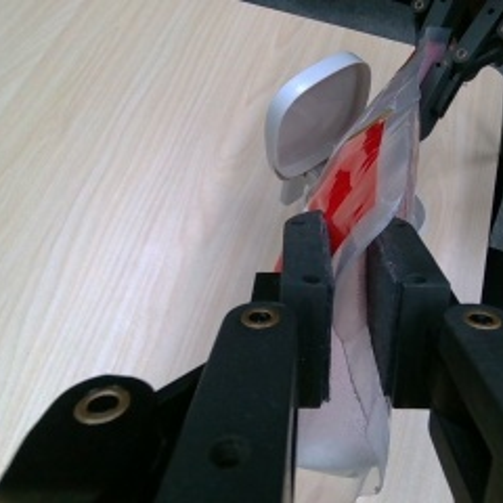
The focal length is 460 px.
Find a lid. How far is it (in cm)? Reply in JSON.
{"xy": [319, 103], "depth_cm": 26.4}
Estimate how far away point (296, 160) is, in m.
0.29
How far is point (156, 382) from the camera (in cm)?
34.4
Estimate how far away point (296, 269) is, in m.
0.09
